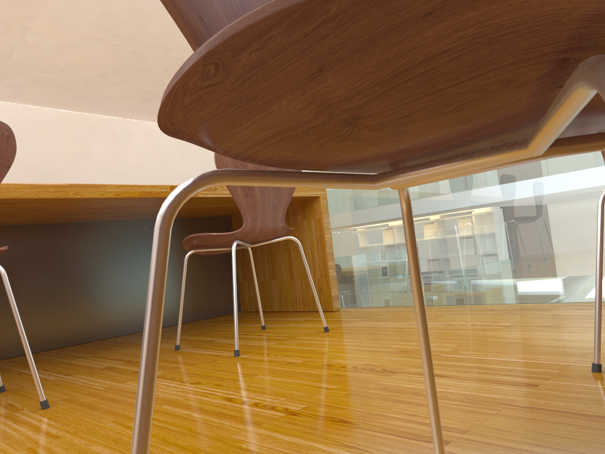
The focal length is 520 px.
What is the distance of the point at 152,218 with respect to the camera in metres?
2.67

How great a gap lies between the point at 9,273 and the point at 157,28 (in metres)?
4.49

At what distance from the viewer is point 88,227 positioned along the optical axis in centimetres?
247

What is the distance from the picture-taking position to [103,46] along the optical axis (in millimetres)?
6209

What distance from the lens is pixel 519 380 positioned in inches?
39.9

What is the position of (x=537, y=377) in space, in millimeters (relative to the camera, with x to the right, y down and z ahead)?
(460, 294, 1023)

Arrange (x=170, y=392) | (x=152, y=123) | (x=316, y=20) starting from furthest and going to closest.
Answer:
(x=152, y=123) → (x=170, y=392) → (x=316, y=20)

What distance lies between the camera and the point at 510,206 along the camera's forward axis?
206cm

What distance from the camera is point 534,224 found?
2.00 meters

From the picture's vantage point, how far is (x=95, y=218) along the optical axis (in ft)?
7.78

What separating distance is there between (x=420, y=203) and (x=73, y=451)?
1.75 m

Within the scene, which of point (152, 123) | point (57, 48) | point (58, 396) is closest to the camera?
point (58, 396)

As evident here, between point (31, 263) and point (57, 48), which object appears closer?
point (31, 263)

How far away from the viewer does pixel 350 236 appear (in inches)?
101

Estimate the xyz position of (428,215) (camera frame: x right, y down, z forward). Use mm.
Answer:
(551, -50, 2288)

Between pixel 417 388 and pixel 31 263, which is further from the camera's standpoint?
pixel 31 263

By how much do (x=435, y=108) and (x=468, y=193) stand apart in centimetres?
200

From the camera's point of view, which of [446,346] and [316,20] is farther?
[446,346]

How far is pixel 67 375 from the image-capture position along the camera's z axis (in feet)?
5.35

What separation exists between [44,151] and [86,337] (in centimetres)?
624

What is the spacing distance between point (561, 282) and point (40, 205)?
1.88 meters

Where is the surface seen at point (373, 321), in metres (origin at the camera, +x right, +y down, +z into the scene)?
(0.28, 0.37, 2.04)

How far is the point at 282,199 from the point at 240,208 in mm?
184
